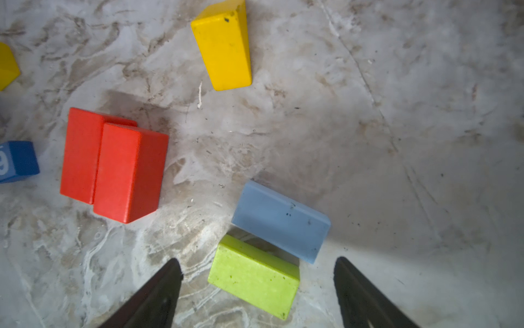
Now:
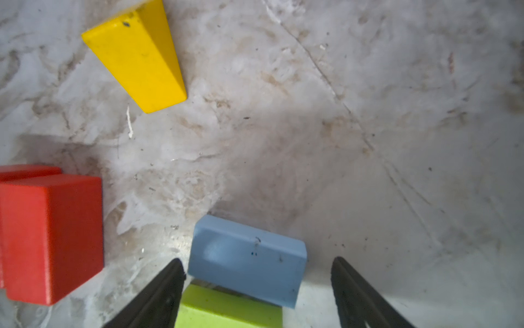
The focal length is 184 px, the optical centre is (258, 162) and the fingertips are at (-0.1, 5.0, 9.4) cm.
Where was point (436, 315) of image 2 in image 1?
[426, 295]
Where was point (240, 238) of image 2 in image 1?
[279, 201]
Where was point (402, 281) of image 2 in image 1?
[403, 261]
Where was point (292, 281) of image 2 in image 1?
[315, 242]
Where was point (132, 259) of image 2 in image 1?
[182, 206]
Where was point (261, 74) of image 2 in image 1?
[315, 75]
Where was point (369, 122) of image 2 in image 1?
[398, 129]
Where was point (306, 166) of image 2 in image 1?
[339, 155]
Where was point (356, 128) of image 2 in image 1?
[386, 131]
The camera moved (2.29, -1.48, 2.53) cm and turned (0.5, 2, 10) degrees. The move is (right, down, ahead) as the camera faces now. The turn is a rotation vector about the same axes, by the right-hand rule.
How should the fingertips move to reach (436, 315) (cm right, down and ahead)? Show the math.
In image 1: (426, 295)
Lens distortion: small
Without the rotation = (426, 295) rotated by (-0.5, -2, -10) degrees = (435, 263)
Shift in y = 263 - 315 = -52 px
Pixels from centre = 263 - 162 = 101 px
Depth = (focal length * move down - pixels from centre * move ahead) / shift = (184 * (-1.48) - 101 * 2.53) / (-52) = (-272.32 - 255.53) / (-52) = -527.85 / (-52) = 10.2 cm
Right of the camera ≈ 10.0 cm
Down from the camera ≈ 7.9 cm
Offset = (right, down, depth) - fingertips = (10.0, 7.9, 10.2) - (-0.1, 5.0, 9.4) = (10.1, 2.9, 0.8) cm
Would closing now pinch that exact spot? no
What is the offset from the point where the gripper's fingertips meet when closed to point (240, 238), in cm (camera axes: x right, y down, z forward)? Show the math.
In image 1: (279, 201)
Lens distortion: small
Without the rotation = (279, 201) rotated by (-0.5, -2, -10) degrees = (279, 199)
Shift in x = 279 - 240 = 39 px
Pixels from centre = 279 - 258 = 21 px
Depth = (focal length * move right - pixels from centre * move ahead) / shift = (184 * 2.29 - 21 * 2.53) / 39 = (421.36 - 53.13) / 39 = 368.23 / 39 = 9.4 cm
Right of the camera ≈ -0.9 cm
Down from the camera ≈ 3.7 cm
Offset = (right, down, depth) - fingertips = (-0.9, 3.7, 9.4) - (-0.1, 5.0, 9.4) = (-0.8, -1.3, 0.0) cm
Would closing now pinch that exact spot? maybe
